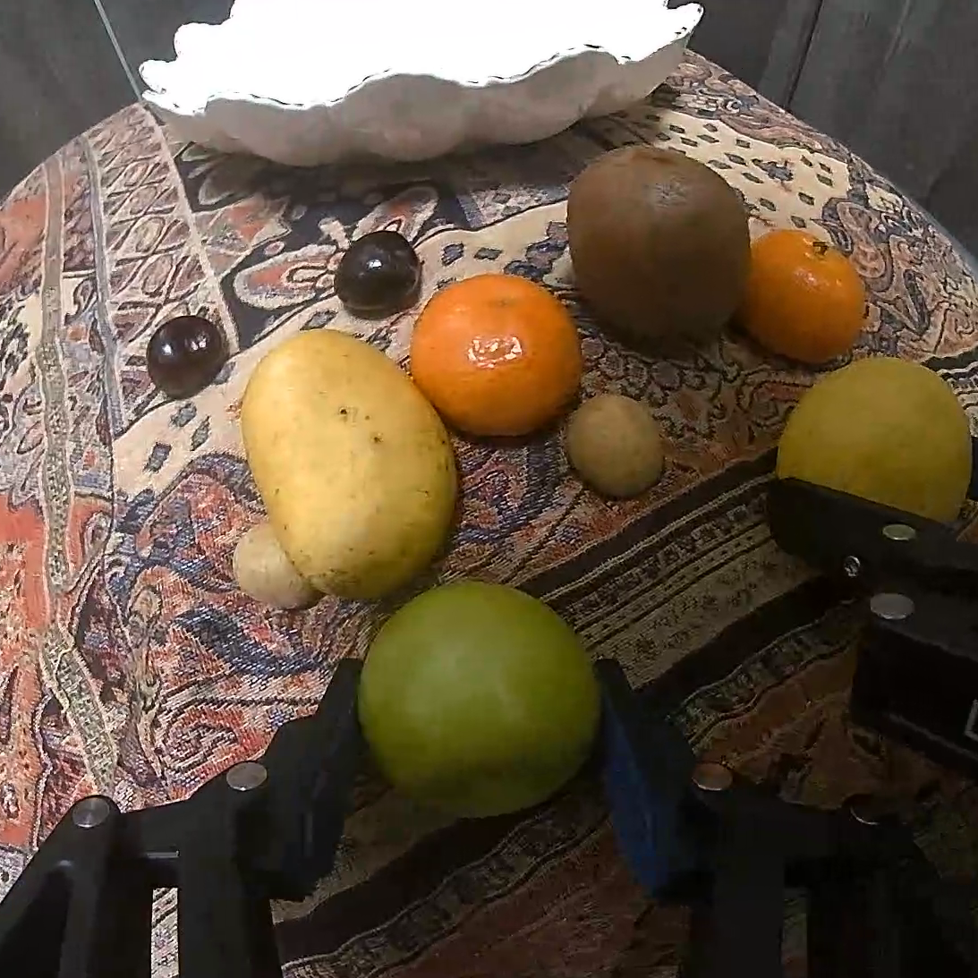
> How wide does the green apple at pixel 476,686 measure, in inches?
around 1.8 inches
> Need the closer of the brown kiwi at pixel 660,250 and the green apple at pixel 476,686 to the camera.
the green apple
